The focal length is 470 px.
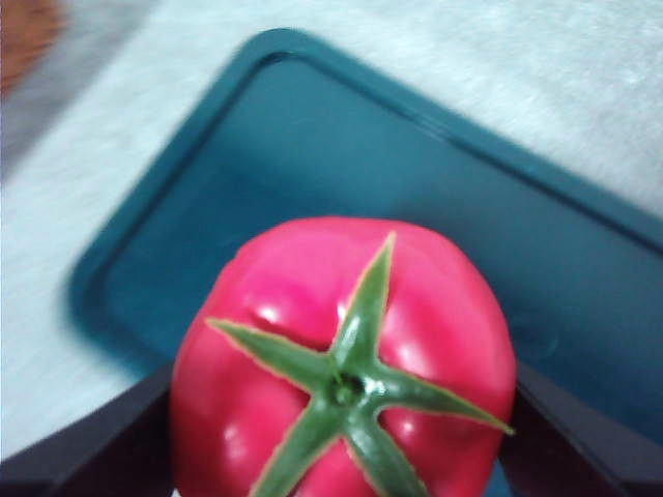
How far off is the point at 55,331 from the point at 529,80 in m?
0.220

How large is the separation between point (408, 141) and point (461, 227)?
42mm

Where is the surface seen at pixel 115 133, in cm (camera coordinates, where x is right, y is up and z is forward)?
(-9.9, 5.1, 20.8)

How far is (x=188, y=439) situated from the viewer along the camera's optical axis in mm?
95

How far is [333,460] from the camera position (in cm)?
8.7

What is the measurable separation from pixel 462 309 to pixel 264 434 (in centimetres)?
4.6

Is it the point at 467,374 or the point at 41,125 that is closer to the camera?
the point at 467,374

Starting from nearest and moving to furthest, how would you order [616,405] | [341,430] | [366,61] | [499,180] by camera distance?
[341,430], [616,405], [499,180], [366,61]

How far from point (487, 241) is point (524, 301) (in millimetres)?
26

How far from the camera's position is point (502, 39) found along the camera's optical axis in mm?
199

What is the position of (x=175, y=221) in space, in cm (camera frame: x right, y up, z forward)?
(-6.8, 1.1, 19.3)

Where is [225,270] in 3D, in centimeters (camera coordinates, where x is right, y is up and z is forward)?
(-2.6, -0.5, 10.7)

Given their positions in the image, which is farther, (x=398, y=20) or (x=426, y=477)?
(x=398, y=20)

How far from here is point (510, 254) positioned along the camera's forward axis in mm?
176

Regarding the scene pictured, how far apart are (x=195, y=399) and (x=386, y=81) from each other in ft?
0.497

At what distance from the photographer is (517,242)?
0.176m

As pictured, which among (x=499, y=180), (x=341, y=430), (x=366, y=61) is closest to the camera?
(x=341, y=430)

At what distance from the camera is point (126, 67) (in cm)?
21.6

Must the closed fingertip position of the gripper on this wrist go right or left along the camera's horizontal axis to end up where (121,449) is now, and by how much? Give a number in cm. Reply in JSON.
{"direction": "left", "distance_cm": 3.9}

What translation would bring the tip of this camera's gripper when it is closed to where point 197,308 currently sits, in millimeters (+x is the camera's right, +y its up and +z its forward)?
(-57, 6, 61)

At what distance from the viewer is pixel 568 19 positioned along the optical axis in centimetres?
19.9

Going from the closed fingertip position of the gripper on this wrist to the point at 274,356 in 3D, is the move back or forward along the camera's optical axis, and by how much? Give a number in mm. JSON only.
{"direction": "back", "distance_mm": 34}

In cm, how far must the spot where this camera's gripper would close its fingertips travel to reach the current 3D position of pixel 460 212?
8.6

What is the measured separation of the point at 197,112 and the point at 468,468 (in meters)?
0.175

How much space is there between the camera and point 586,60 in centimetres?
19.3

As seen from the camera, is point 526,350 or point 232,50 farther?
point 232,50

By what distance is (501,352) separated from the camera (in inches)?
3.81
